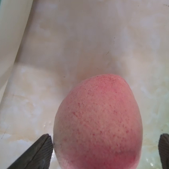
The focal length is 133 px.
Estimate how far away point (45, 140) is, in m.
0.091
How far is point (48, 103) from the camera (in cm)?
13.8
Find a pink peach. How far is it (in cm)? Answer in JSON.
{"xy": [97, 131], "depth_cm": 7.9}
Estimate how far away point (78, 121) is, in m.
0.083
